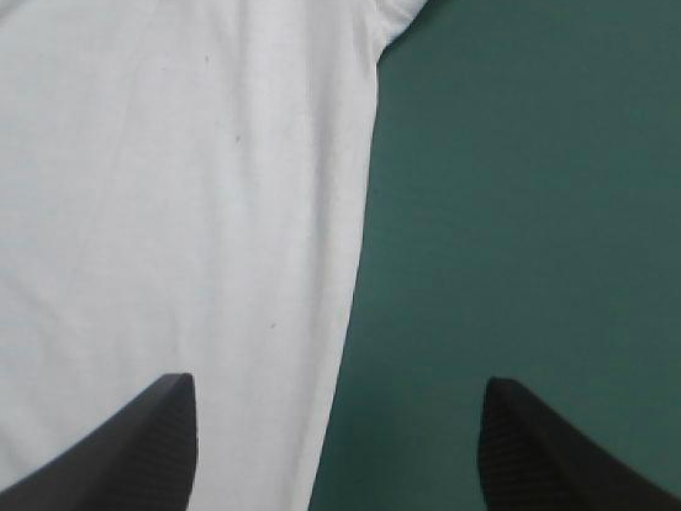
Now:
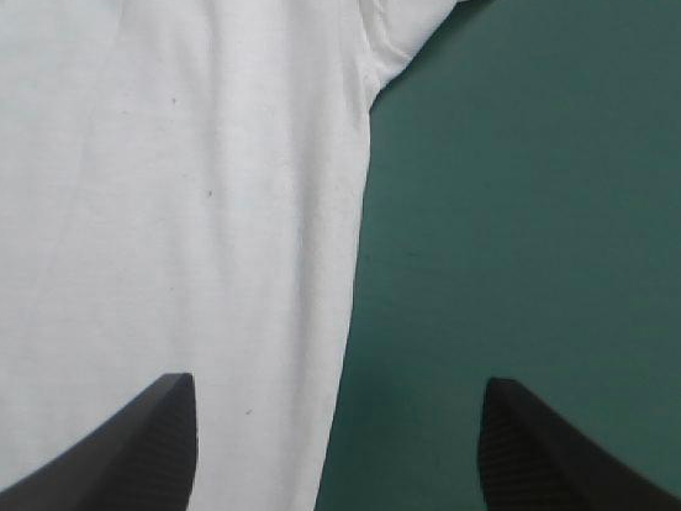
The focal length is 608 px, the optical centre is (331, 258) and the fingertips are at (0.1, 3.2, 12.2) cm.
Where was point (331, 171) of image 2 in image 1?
[343, 114]
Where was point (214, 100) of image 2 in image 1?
[242, 56]
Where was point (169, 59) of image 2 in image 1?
[203, 23]
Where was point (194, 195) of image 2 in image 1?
[225, 141]
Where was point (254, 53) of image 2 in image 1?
[276, 16]
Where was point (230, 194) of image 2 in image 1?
[255, 139]
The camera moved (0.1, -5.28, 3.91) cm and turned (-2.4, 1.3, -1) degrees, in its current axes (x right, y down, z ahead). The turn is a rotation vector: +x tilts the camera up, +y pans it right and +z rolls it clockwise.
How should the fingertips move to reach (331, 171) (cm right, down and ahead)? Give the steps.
In image 1: (343, 114)
Lens distortion: small
With the camera's turn undone = (343, 114) rotated by (2.4, -1.3, 1) degrees = (332, 87)
Parallax in y = 87 - 171 = -84 px
Pixels from centre = 87 - 258 = -171 px
Depth = (focal length * move down - pixels from centre * move ahead) / parallax = (608 * (-5.28) - (-171) * 3.91) / (-84) = (-3210.24 - (-668.61)) / (-84) = -2541.63 / (-84) = 30.3 cm
Right of the camera = (x - centre x) * depth / focal length = (331 - 331) * 30.3 / 608 = 0.0 cm
Down from the camera = (y - centre y) * depth / focal length = (171 - 258) * 30.3 / 608 = -4.3 cm
From the fingertips = (right, down, depth) - fingertips = (0.0, -4.3, 30.3) - (0.1, 3.2, 12.2) = (-0.1, -7.5, 18.1) cm
If I closed now, would that point be between the fingertips? no
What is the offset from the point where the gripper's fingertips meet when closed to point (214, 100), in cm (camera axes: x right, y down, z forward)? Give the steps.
In image 1: (242, 56)
Lens distortion: small
With the camera's turn undone = (242, 56) rotated by (2.4, -1.3, 1) degrees = (230, 25)
Parallax in y = 25 - 100 = -75 px
Pixels from centre = 25 - 258 = -233 px
Depth = (focal length * move down - pixels from centre * move ahead) / parallax = (608 * (-5.28) - (-233) * 3.91) / (-75) = (-3210.24 - (-911.03)) / (-75) = -2299.21 / (-75) = 30.7 cm
Right of the camera = (x - centre x) * depth / focal length = (214 - 331) * 30.7 / 608 = -5.9 cm
Down from the camera = (y - centre y) * depth / focal length = (100 - 258) * 30.7 / 608 = -8.0 cm
From the fingertips = (right, down, depth) - fingertips = (-5.9, -8.0, 30.7) - (0.1, 3.2, 12.2) = (-6.0, -11.2, 18.5) cm
If I closed now, would that point be between the fingertips? no
